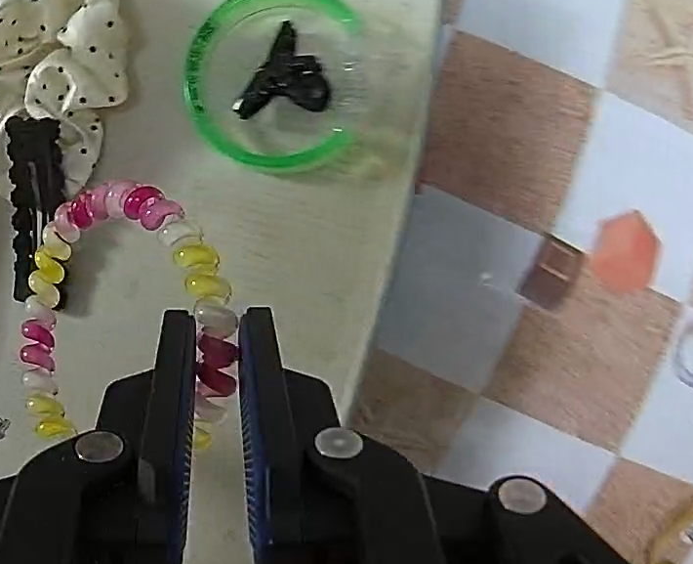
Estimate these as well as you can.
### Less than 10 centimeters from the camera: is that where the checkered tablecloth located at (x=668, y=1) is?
no

